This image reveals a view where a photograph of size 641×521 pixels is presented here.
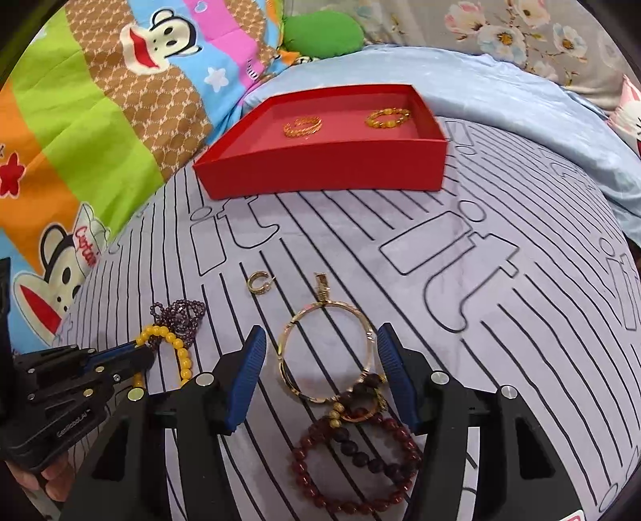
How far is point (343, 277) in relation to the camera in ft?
0.53

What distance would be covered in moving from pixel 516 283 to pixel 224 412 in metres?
0.18

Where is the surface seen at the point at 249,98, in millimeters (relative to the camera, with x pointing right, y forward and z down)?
(-157, 430, -373)

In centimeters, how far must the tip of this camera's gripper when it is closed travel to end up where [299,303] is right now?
3.6

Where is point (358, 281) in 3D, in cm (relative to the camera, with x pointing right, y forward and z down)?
(2.4, 15.9, 0.7)

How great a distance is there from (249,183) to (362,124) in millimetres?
193

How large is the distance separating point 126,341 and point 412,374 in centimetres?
22.5

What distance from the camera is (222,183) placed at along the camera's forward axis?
0.23 m

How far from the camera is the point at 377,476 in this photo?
90 mm

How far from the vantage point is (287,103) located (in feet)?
1.16

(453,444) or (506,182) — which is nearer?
(453,444)

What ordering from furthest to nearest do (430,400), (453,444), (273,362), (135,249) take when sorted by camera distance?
1. (135,249)
2. (273,362)
3. (430,400)
4. (453,444)

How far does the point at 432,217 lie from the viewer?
0.18 metres

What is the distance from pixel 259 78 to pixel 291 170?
1.652 feet

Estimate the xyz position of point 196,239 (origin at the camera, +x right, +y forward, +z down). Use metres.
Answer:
(-0.121, 0.218, -0.030)

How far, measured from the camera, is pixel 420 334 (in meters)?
0.13

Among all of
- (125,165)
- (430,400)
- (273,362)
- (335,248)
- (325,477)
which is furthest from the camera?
(125,165)

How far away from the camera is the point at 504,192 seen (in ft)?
0.60

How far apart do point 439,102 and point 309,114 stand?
217 mm

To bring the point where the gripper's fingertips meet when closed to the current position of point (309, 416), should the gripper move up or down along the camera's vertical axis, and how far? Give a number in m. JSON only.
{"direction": "down", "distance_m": 0.041}

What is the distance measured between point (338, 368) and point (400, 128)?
306 millimetres

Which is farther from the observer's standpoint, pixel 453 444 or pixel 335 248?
pixel 335 248

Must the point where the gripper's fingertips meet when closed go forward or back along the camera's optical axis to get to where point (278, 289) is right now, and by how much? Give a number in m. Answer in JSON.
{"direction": "forward", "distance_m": 0.038}

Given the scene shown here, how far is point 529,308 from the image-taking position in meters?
0.12

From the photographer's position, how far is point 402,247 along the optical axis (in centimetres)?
16.8

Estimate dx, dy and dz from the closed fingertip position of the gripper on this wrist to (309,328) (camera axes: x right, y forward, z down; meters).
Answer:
(-0.008, 0.018, -0.001)

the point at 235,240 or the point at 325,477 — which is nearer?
the point at 325,477
